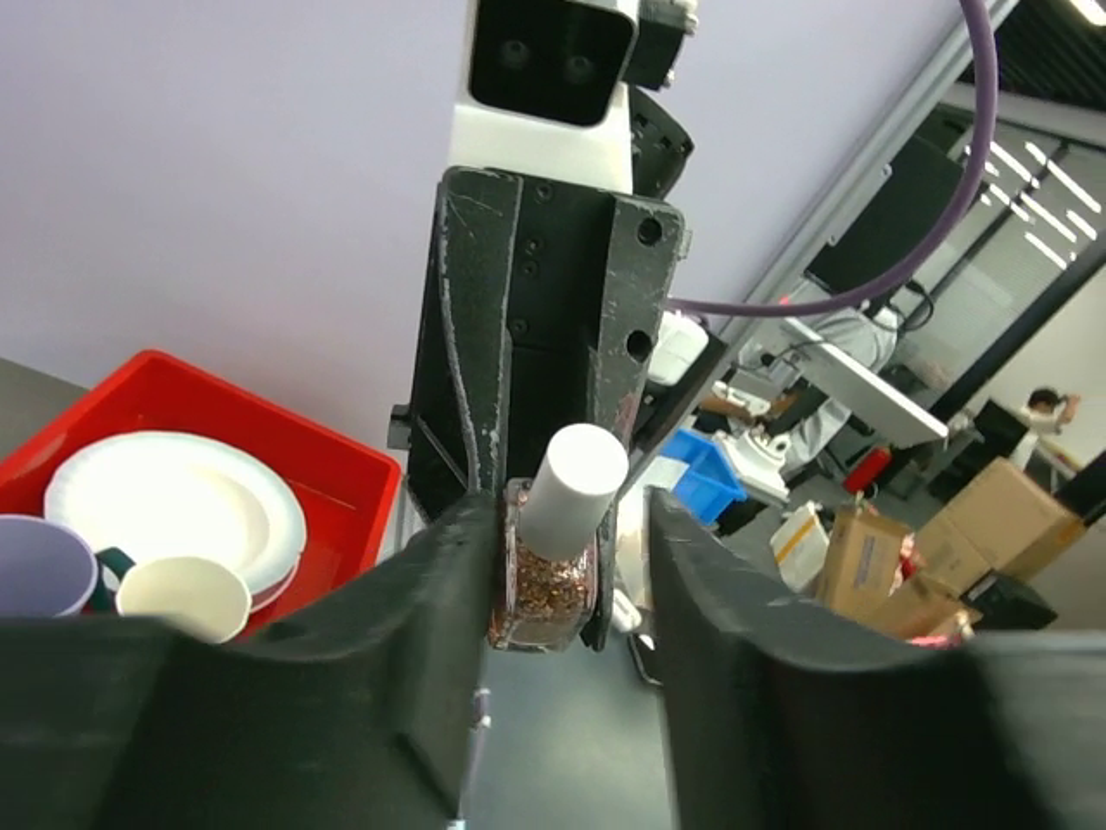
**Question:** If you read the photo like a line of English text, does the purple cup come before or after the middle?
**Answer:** before

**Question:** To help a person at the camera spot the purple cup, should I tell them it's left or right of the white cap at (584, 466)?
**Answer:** left

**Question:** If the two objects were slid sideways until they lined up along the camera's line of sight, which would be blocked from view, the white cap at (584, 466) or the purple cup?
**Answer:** the purple cup

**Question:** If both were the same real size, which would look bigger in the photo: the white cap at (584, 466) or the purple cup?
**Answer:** the white cap

